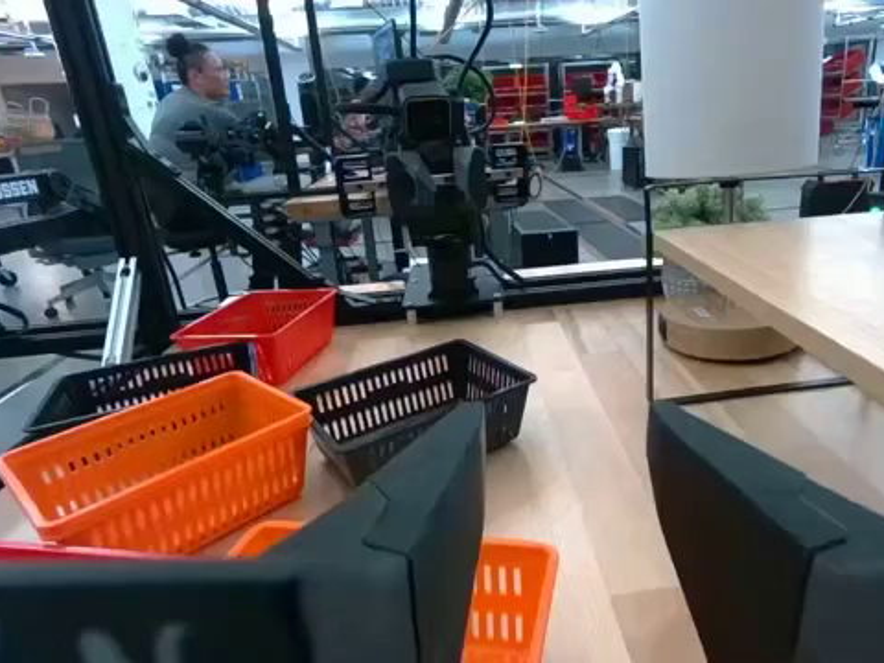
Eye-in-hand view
Along the tool's pointing axis, how far past the tip is the black basket at x=378, y=406? Tell me briefly.
Approximately 335 millimetres.

Is the gripper more to the left than the orange basket at x=205, y=477 is?
no

Horizontally speaking, is the black basket at x=378, y=406 right of the tool tip?
no

What is the distance between the camera and the orange basket at x=205, y=477? Tell me briefly.
Somewhere near 352 millimetres.

